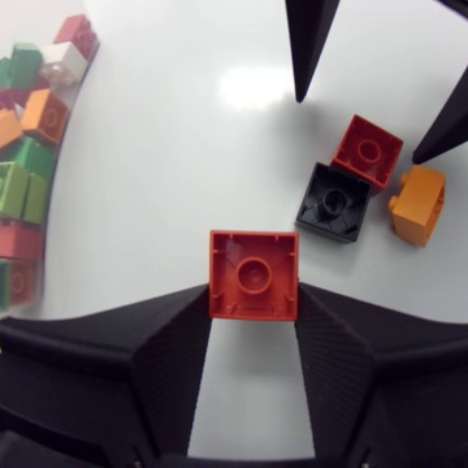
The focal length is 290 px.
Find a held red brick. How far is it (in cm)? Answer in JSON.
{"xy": [254, 276], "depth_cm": 10.0}
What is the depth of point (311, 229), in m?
0.151
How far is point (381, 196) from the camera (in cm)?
16.1
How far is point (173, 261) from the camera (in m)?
0.161
